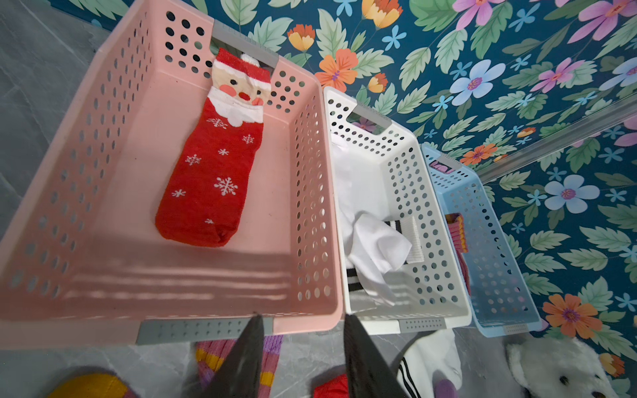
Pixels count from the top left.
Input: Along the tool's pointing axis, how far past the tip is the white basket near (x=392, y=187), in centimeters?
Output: 33.0 cm.
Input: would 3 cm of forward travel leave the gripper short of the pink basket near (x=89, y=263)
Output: Yes.
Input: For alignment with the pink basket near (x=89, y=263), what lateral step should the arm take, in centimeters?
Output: 17.7 cm left.
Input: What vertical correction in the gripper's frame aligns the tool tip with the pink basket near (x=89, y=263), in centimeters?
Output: 3.6 cm down.
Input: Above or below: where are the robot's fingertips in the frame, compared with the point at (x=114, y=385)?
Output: Above.
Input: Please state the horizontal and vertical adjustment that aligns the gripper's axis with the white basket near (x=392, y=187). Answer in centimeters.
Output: 16.3 cm right, 8.4 cm down.
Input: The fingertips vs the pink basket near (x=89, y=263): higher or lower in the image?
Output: Lower.
